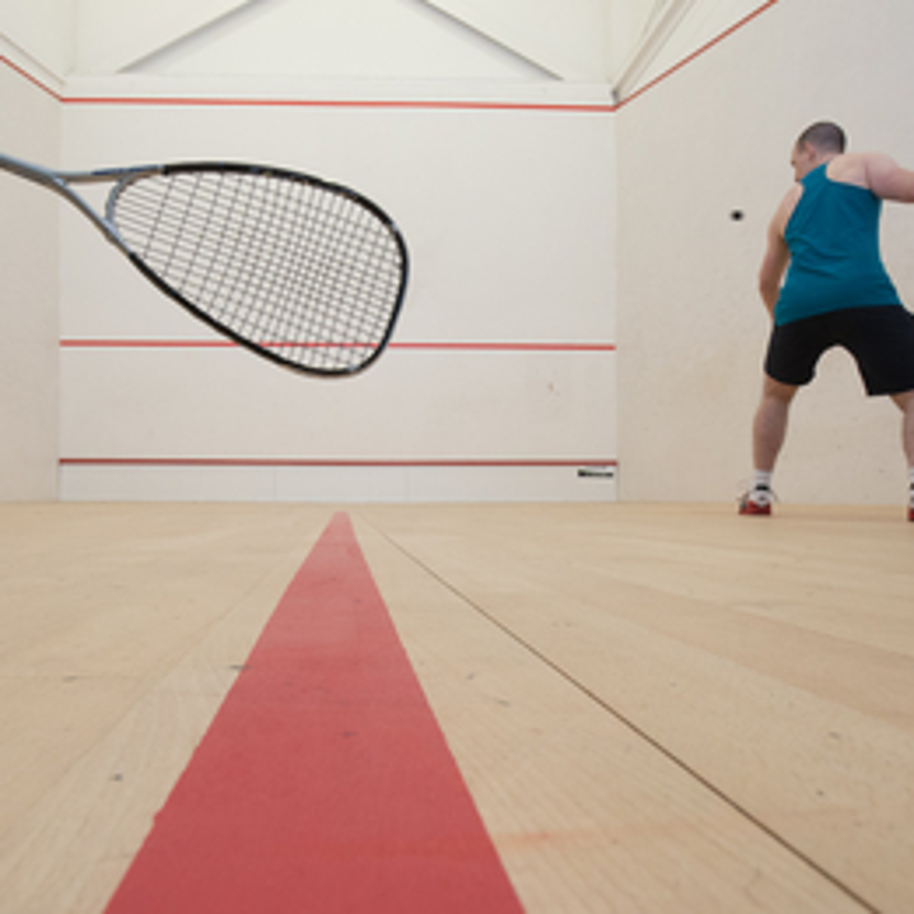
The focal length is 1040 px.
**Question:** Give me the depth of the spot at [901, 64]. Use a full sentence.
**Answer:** The camera is separated from the spot at [901, 64] by 563.5 cm.

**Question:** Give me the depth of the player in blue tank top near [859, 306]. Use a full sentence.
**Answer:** The camera is separated from the player in blue tank top near [859, 306] by 429.2 cm.

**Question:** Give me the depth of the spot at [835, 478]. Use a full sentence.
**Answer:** The camera is separated from the spot at [835, 478] by 609.6 cm.

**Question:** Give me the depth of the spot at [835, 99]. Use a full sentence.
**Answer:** The camera is separated from the spot at [835, 99] by 611.6 cm.

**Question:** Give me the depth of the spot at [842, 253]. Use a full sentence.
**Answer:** The camera is separated from the spot at [842, 253] by 434.8 cm.

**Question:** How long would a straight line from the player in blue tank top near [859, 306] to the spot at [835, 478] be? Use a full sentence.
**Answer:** The actual distance between the player in blue tank top near [859, 306] and the spot at [835, 478] is close to 206.1 cm.

